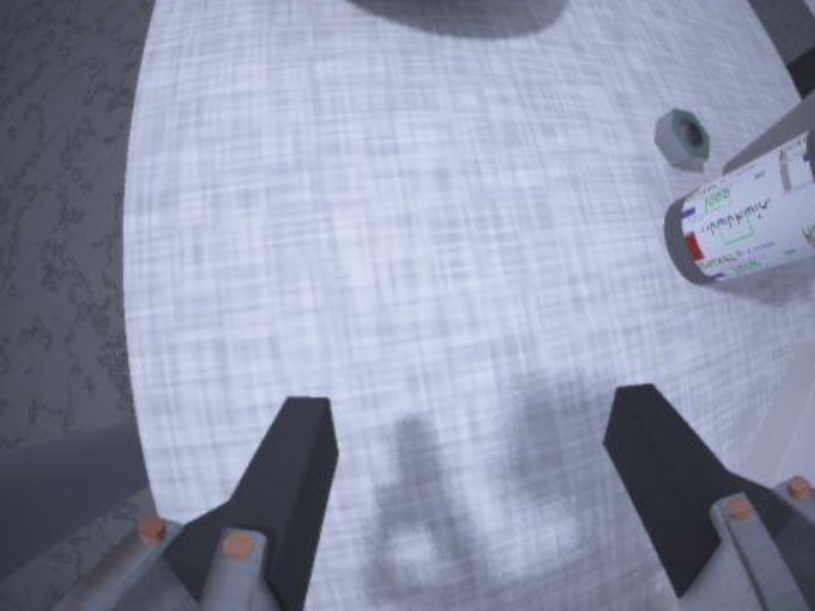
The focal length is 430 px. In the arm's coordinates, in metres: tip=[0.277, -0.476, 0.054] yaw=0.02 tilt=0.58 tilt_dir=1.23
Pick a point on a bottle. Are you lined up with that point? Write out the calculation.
Bottle: pixel (774, 206)
Going straight down, the gripper lands at: (411, 400)
Offset right in the image ≈ 0.140 m
Offset up in the image ≈ 0.070 m
Image right, in the arm's axes = (cos(yaw), sin(yaw)) = (cos(0.02), sin(0.02)) = (1.000, 0.020)
Image up, in the arm's axes = (-sin(yaw), cos(yaw)) = (-0.020, 1.000)
Move = offset right × image right + offset up × image up = 0.140 × (1.000, 0.020) + 0.070 × (-0.020, 1.000) = (0.139, 0.073) m
New position = tip + move = (0.277, -0.476) + (0.139, 0.073) = (0.416, -0.403) m
Distance to move = √(0.139² + 0.073²) = 0.157 m
Lined up (within 0.02 m)? 0.157 ≥ 0.02, so no
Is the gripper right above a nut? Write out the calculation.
Nut: pixel (675, 144)
Going straight down, the gripper lands at: (411, 400)
Offset right in the image ≈ 0.151 m
Offset up in the image ≈ 0.130 m
Image right, in the arm's axes = (cos(yaw), sin(yaw)) = (cos(0.02), sin(0.02)) = (1.000, 0.020)
Image up, in the arm's axes = (-sin(yaw), cos(yaw)) = (-0.020, 1.000)
Move = offset right × image right + offset up × image up = 0.151 × (1.000, 0.020) + 0.130 × (-0.020, 1.000) = (0.148, 0.133) m
New position = tip + move = (0.277, -0.476) + (0.148, 0.133) = (0.425, -0.343) m
Distance to move = √(0.148² + 0.133²) = 0.199 m
Lined up (within 0.02 m)? 0.199 ≥ 0.02, so no
